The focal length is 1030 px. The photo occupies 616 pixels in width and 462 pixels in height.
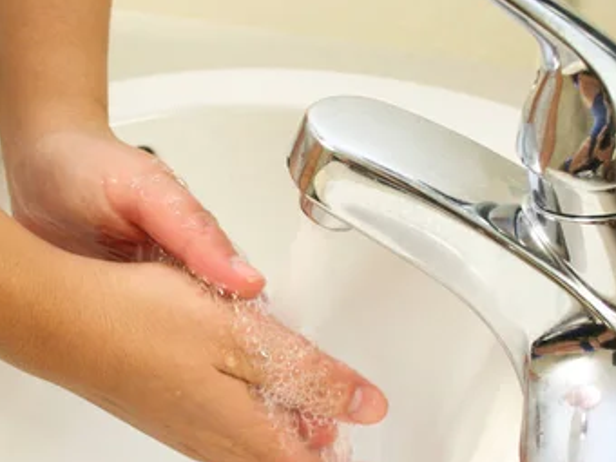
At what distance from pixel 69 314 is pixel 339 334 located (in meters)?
0.21

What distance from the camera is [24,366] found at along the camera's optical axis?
0.36 m

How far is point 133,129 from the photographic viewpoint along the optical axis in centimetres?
55

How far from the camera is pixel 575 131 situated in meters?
0.31

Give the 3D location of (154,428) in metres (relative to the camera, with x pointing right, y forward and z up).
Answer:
(-0.06, 0.40, -0.08)

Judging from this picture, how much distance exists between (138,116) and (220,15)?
519 mm

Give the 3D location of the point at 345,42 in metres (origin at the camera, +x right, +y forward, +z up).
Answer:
(0.02, 0.66, 0.12)

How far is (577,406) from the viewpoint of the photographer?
0.34m

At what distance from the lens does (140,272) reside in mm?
386

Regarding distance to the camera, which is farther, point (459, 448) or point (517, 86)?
point (517, 86)

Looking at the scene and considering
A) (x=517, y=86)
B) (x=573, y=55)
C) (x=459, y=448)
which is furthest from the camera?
(x=517, y=86)

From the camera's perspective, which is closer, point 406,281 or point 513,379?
point 513,379

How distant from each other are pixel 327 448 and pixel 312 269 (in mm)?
107

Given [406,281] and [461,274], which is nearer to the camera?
[461,274]

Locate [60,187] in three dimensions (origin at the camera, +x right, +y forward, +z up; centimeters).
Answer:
(-11, 45, 2)

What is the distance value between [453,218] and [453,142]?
1.1 inches

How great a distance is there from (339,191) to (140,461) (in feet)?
0.78

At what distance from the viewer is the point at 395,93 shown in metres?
0.56

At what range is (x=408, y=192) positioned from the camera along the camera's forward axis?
0.35 m

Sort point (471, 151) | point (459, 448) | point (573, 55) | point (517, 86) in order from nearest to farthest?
point (573, 55)
point (471, 151)
point (459, 448)
point (517, 86)

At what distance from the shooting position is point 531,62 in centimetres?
104

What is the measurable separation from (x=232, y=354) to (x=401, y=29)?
70 centimetres

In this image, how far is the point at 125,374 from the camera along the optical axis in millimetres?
367
